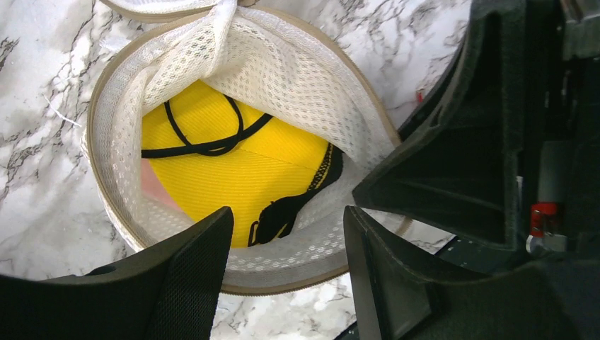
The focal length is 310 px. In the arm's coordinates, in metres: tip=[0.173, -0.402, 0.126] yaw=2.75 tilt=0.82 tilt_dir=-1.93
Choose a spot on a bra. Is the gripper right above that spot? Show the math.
Bra: at (233, 163)
Spot straight below the gripper: (292, 201)
Error right in the image ≈ -0.037 m
Error up in the image ≈ 0.022 m
Image right, in the arm's axes = (cos(yaw), sin(yaw)) = (cos(2.75), sin(2.75)) = (-0.924, 0.382)
Image up, in the arm's axes = (-sin(yaw), cos(yaw)) = (-0.382, -0.924)
Move = error right × image right + error up × image up = -0.037 × (-0.924, 0.382) + 0.022 × (-0.382, -0.924) = (0.026, -0.034) m
Target = tip + move = (0.173, -0.402) + (0.026, -0.034) = (0.199, -0.436) m
Distance to move = √(0.026² + (-0.034)²) = 0.043 m
Lined up (within 0.02 m)? 0.043 ≥ 0.02, so no
